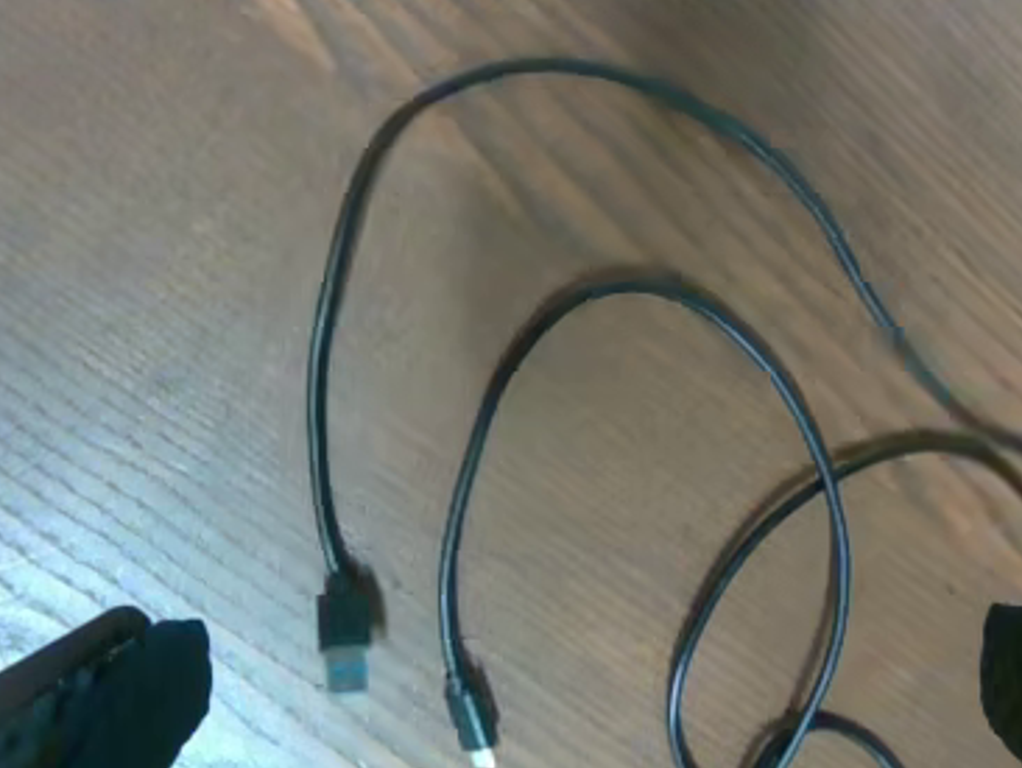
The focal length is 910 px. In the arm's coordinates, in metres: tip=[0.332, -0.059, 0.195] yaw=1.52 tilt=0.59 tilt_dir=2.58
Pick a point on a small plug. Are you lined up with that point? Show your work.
Small plug: at (347, 604)
Where the gripper would land: (397, 474)
Gap right in the picture ≈ -0.015 m
Gap up in the picture ≈ -0.040 m
Picture right, in the arm's axes = (cos(yaw), sin(yaw)) = (cos(1.52), sin(1.52)) = (0.051, 0.999)
Picture up, in the arm's axes = (-sin(yaw), cos(yaw)) = (-0.999, 0.051)
Move = gap right * picture right + gap up * picture up = -0.015 * (0.051, 0.999) + (-0.040) * (-0.999, 0.051) = (0.039, -0.017) m
Goal = tip + move = (0.332, -0.059) + (0.039, -0.017) = (0.371, -0.076) m
Distance to move = sqrt(0.039^2 + (-0.017)^2) = 0.043 m
Lined up (within 0.02 m)? 0.043 >= 0.02, so no
